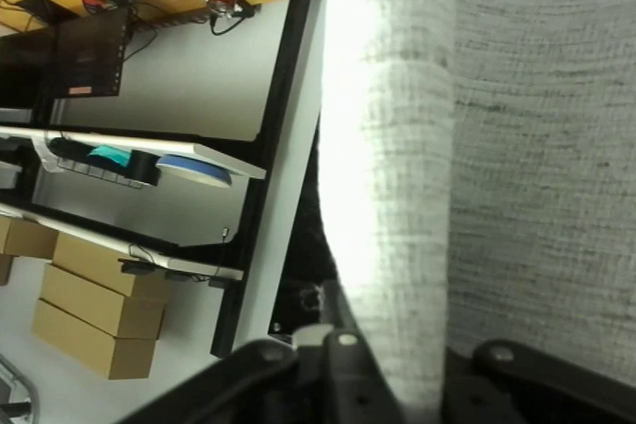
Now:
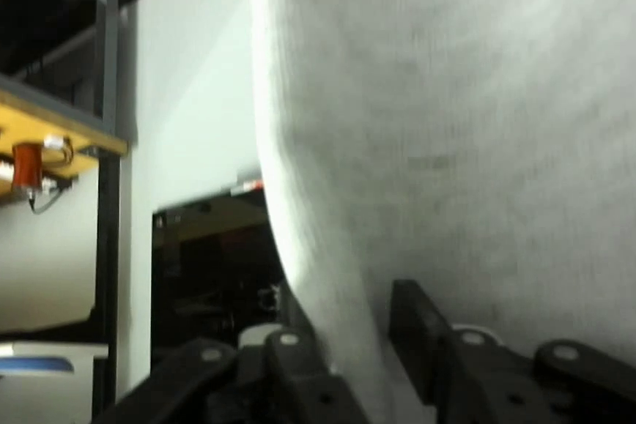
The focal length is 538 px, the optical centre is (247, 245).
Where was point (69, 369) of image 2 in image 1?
[228, 181]
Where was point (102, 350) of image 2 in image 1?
[260, 174]
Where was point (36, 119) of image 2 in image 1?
out of view
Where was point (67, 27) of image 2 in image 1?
out of view
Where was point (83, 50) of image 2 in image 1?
out of view
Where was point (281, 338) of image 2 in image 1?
on the gripper
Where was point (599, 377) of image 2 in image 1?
on the gripper
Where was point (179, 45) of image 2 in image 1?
out of view
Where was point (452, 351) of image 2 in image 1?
on the gripper
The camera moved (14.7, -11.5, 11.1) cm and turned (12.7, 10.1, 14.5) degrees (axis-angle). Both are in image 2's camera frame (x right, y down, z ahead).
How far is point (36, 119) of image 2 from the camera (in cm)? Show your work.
Match in image 1: out of view, so can't triangulate
Estimated depth ≈ 158.0 cm
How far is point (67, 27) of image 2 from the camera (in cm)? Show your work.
Match in image 1: out of view, so can't triangulate
Estimated depth ≈ 207.7 cm
